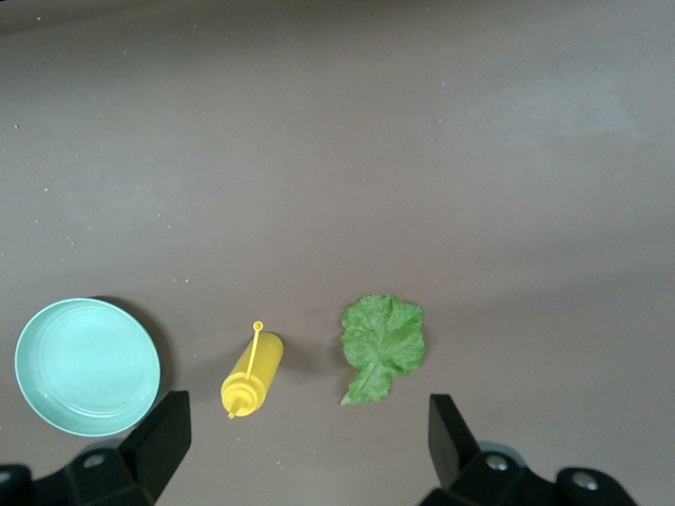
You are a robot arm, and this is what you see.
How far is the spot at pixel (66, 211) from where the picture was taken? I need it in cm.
54.9 cm
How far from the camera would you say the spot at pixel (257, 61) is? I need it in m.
0.521 m
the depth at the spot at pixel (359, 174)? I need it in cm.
53.8 cm
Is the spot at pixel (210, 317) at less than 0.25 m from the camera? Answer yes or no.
no
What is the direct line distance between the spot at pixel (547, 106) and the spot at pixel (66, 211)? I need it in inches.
25.7 in
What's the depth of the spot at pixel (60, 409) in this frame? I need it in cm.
57.2 cm
